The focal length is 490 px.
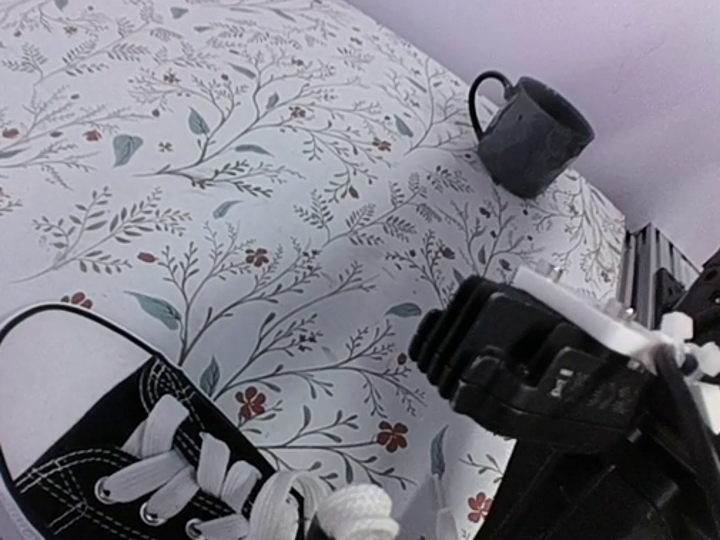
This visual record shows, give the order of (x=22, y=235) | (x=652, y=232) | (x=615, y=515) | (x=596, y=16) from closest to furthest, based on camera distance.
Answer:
(x=615, y=515) → (x=22, y=235) → (x=596, y=16) → (x=652, y=232)

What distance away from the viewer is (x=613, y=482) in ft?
0.39

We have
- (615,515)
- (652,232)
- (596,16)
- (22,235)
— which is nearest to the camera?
(615,515)

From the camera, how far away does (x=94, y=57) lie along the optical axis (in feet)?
1.05

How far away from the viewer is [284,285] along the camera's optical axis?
0.27 metres

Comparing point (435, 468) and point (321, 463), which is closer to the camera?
point (321, 463)

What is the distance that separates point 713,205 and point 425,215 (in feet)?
1.57

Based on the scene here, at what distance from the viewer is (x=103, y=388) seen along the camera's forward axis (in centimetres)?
14.8

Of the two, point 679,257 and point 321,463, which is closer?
point 321,463

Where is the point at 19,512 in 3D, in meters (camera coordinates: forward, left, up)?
(0.122, 0.115, -0.081)

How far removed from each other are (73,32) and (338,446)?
38.7cm

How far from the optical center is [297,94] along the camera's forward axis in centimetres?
39.6

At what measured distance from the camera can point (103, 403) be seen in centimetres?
14.5

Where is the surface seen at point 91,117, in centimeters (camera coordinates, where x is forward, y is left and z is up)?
(28.1, 17.8, 10.3)

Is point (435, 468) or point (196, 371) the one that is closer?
point (196, 371)

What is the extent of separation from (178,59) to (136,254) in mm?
213

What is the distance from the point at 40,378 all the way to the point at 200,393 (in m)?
0.06

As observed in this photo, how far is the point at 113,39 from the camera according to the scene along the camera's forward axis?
1.132ft

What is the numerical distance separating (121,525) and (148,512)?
11mm

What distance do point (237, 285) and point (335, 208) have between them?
0.10m

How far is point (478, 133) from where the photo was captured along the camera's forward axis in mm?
462

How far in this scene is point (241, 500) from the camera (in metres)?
0.14

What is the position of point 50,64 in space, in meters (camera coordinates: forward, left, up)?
(0.295, 0.233, 0.158)
